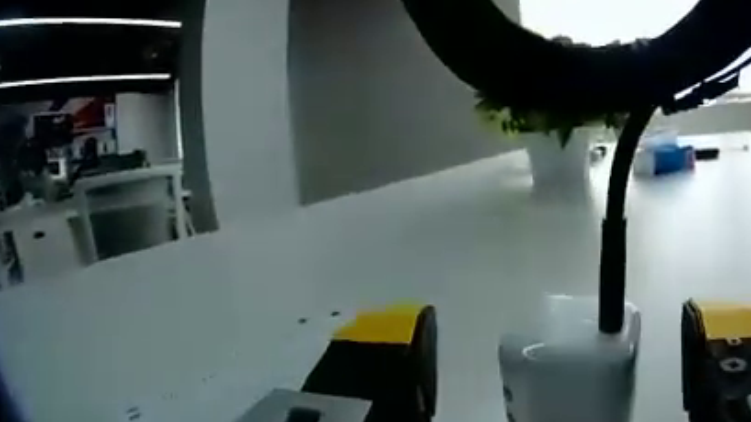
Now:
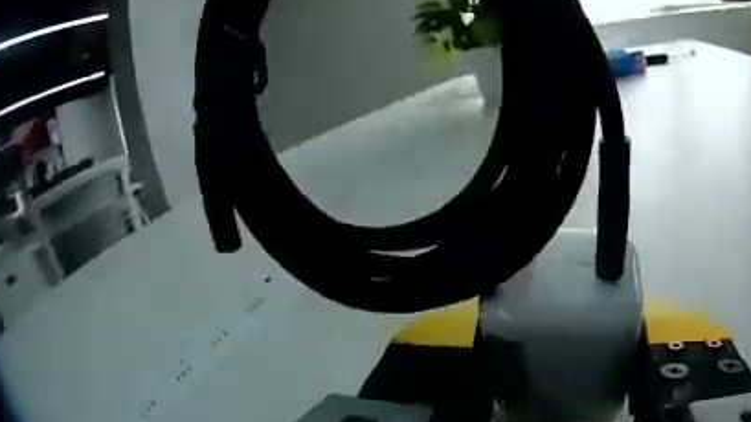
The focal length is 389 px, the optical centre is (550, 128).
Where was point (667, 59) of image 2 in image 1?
[718, 154]
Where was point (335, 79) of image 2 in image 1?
[396, 135]
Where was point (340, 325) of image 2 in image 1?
hidden
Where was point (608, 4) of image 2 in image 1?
hidden
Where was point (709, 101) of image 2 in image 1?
[746, 204]
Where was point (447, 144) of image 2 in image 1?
[492, 222]
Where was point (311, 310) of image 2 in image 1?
hidden
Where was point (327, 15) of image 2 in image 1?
[396, 72]
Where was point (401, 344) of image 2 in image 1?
on the gripper
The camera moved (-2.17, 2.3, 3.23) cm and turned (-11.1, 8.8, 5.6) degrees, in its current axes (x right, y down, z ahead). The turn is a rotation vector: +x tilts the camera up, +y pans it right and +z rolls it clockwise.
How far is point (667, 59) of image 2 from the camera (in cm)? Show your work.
Same point in image 1: (718, 154)
Lens distortion: too large to triangulate
Depth by eye ≈ 101.2 cm
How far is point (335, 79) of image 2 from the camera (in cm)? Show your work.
Same point in image 1: (396, 135)
Lens distortion: too large to triangulate
Depth by eye ≈ 247.0 cm
